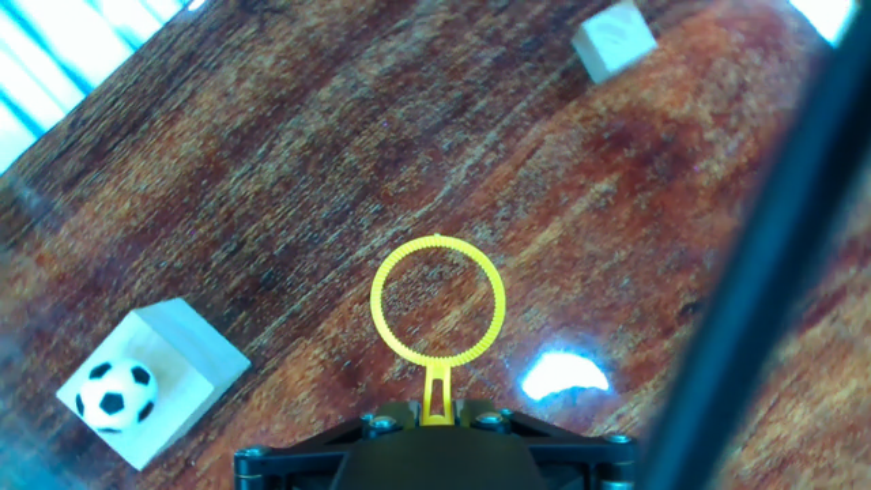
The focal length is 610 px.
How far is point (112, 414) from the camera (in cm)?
28.5
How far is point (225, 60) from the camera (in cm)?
37.1
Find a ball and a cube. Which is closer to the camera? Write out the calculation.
Ball: at (116, 399), depth ≈ 28.5 cm
Cube: at (165, 338), depth ≈ 31.8 cm
Compare the depths: 28.5 < 31.8
Closer: ball
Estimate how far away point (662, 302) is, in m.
0.376
